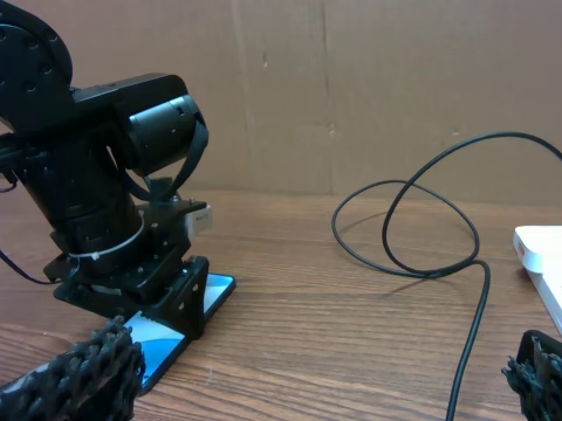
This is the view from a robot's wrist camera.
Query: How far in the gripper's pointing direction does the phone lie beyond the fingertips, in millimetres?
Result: 184
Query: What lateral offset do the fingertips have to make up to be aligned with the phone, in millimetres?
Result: 152 to the left
